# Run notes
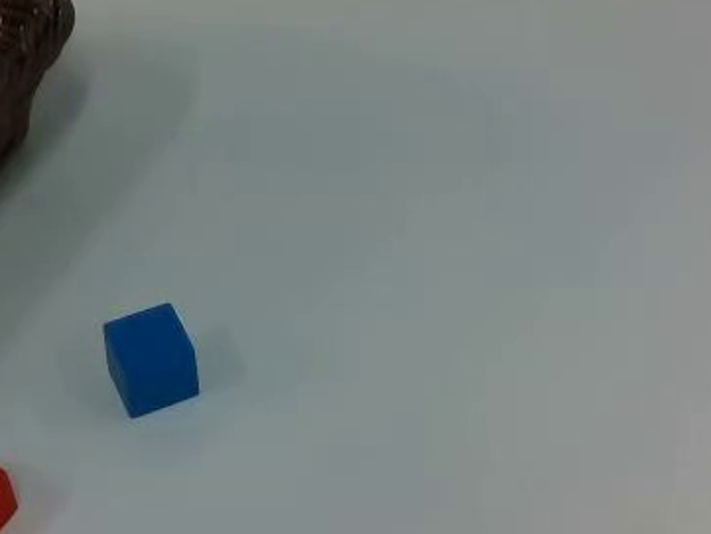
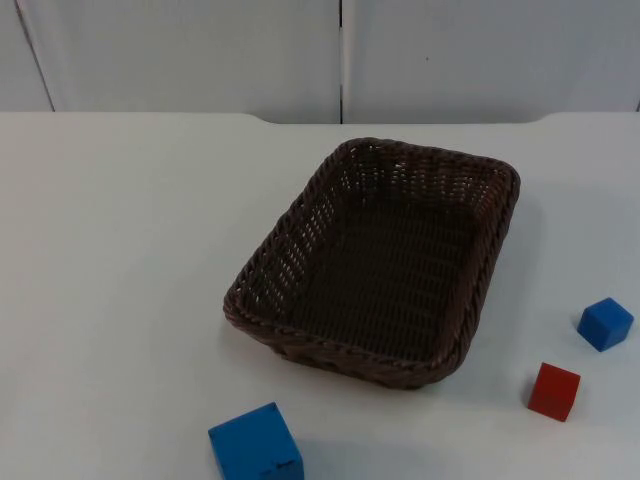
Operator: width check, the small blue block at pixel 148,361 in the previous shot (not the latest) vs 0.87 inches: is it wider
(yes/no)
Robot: yes
